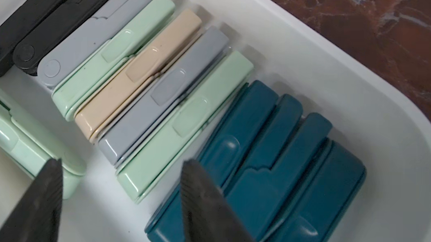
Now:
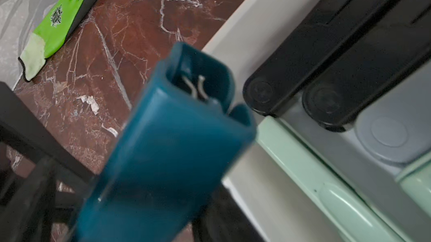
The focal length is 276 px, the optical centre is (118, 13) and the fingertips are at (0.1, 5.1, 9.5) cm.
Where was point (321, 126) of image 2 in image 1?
[23, 72]
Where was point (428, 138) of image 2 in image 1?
[68, 69]
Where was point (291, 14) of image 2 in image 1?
out of view
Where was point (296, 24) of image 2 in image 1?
[19, 4]
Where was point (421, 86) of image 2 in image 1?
[72, 40]
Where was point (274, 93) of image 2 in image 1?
out of view
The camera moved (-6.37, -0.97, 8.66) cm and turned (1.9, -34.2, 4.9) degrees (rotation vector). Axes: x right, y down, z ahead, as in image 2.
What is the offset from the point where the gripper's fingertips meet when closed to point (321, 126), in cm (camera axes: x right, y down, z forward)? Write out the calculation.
In image 1: (23, 72)
Lens distortion: small
Corrected for the turn = (23, 72) rotated by (-1.9, 34.2, -4.9) degrees = (199, 82)
Shift in x = 199 - 321 = -122 px
Pixels from centre = 199 - 118 = 81 px
Depth = (focal length · move right - pixels from centre · move ahead) / shift = (276 · (-6.37) - 81 · 8.66) / (-122) = (-1758.12 - 701.46) / (-122) = -2459.58 / (-122) = 20.2 cm
Right of the camera ≈ 14.9 cm
Down from the camera ≈ 7.7 cm
Offset = (right, down, depth) - fingertips = (14.9, 7.7, 20.2) - (0.1, 5.1, 9.5) = (14.8, 2.6, 10.7) cm
Between the fingers? no
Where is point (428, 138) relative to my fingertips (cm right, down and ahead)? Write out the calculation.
In image 1: (68, 69)
Lens distortion: small
Corrected for the turn = (68, 69) rotated by (-1.9, 34.2, -4.9) degrees = (247, 81)
Shift in x = 247 - 428 = -181 px
Pixels from centre = 247 - 118 = 129 px
Depth = (focal length · move right - pixels from centre · move ahead) / shift = (276 · (-6.37) - 129 · 8.66) / (-181) = (-1758.12 - 1117.14) / (-181) = -2875.26 / (-181) = 15.9 cm
Right of the camera ≈ 18.0 cm
Down from the camera ≈ 6.7 cm
Offset = (right, down, depth) - fingertips = (18.0, 6.7, 15.9) - (0.1, 5.1, 9.5) = (17.9, 1.6, 6.4) cm
Between the fingers? no
